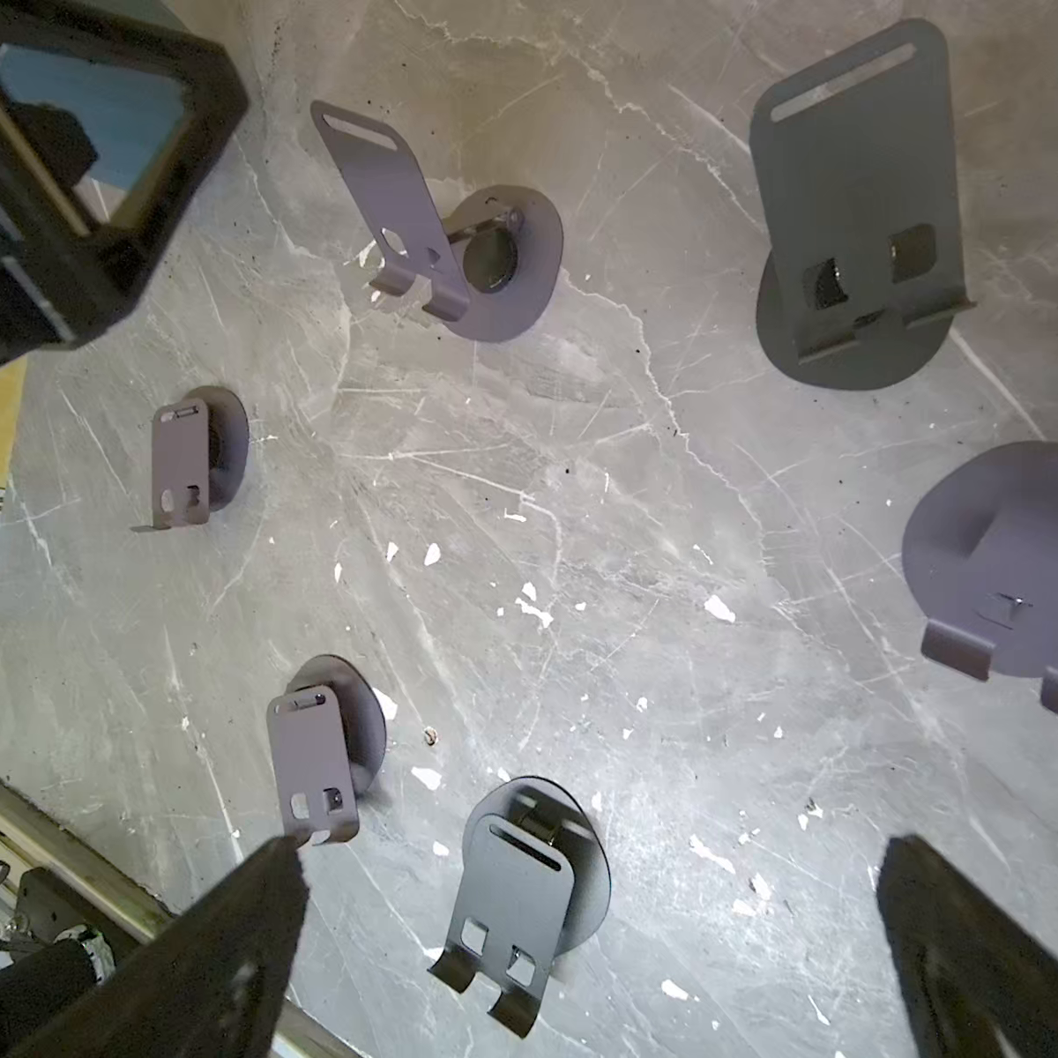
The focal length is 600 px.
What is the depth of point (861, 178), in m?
0.196
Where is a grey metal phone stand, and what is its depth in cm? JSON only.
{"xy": [853, 156], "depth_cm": 19.3}
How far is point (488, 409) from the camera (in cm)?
33.8
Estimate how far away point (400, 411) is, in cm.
36.1
